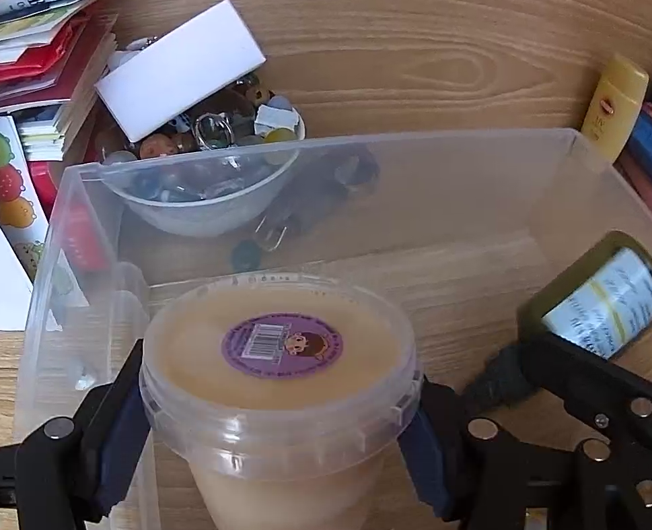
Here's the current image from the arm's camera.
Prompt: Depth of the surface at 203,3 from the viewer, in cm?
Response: Approximately 19.0 cm.

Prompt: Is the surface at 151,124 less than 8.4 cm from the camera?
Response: no

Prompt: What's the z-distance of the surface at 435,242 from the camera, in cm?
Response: About 22.8 cm from the camera.

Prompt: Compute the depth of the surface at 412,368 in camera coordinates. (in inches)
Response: 3.6 in, roughly.

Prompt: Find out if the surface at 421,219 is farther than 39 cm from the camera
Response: no

